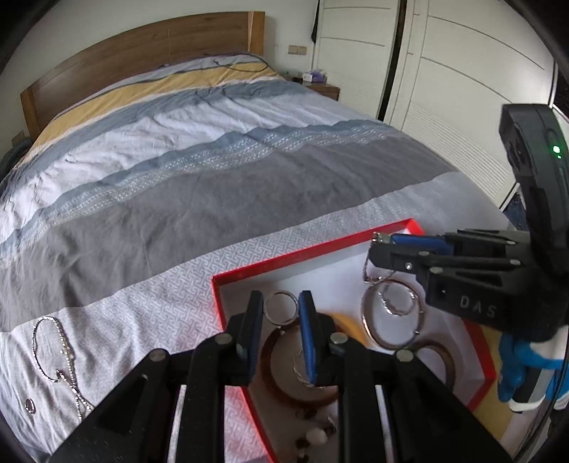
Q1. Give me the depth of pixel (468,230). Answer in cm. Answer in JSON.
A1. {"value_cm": 13.0}

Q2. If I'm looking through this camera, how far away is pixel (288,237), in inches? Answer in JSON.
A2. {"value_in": 8.6}

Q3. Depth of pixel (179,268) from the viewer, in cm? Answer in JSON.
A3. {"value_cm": 19.1}

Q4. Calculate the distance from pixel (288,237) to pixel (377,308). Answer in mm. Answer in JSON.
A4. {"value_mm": 111}

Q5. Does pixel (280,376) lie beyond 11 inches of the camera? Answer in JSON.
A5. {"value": false}

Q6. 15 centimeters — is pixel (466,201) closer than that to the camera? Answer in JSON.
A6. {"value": false}

